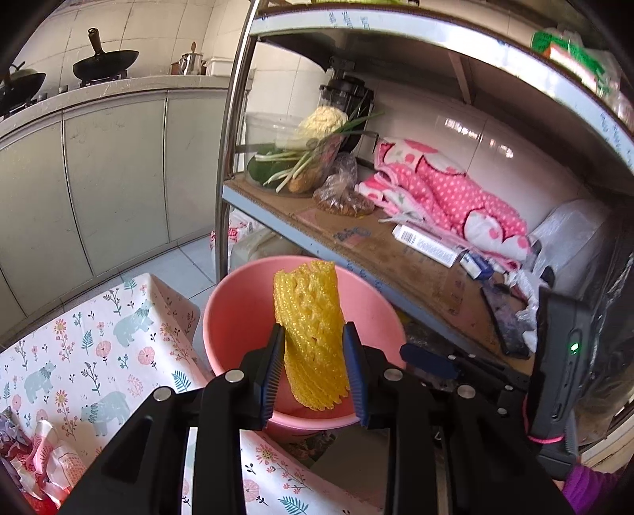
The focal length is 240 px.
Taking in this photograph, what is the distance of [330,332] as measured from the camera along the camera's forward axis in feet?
0.405

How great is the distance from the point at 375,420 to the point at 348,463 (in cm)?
42.8

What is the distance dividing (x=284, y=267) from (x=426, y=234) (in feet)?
0.892

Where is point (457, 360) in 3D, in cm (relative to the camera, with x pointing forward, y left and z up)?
(17.4, -12.2, -7.8)

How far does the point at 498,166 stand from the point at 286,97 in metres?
0.756

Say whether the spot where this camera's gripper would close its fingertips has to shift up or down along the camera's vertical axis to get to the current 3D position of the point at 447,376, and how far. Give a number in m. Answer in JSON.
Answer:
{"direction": "down", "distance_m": 0.056}

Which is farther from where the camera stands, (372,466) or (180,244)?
(180,244)

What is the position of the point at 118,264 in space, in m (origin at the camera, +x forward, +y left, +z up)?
(0.775, 0.818, 0.021)

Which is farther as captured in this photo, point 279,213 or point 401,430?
point 279,213

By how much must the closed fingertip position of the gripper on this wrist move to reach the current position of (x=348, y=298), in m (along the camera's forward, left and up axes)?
(0.214, -0.048, -0.006)

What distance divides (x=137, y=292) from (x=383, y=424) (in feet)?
1.011

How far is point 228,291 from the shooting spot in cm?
26.6

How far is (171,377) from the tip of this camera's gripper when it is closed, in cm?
17.0

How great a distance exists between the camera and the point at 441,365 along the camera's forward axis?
0.177m

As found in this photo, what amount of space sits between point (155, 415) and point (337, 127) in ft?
1.690

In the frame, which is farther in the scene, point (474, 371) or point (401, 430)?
point (474, 371)

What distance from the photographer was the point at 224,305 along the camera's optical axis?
259 mm

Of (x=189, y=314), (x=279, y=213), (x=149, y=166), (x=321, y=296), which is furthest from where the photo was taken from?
(x=149, y=166)

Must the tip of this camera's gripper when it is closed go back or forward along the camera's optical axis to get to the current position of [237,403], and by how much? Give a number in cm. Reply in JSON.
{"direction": "back", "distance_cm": 6.2}

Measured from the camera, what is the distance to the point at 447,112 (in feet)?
1.578

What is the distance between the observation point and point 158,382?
0.187 metres

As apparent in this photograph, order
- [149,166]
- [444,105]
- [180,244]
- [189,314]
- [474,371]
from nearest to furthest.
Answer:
1. [474,371]
2. [189,314]
3. [444,105]
4. [149,166]
5. [180,244]

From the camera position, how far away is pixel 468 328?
30.1cm

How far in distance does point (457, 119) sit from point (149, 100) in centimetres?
95.4

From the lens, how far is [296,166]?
0.436 metres

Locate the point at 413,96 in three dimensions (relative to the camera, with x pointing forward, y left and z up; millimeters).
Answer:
(514, -272, 480)

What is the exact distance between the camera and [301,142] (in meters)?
0.406
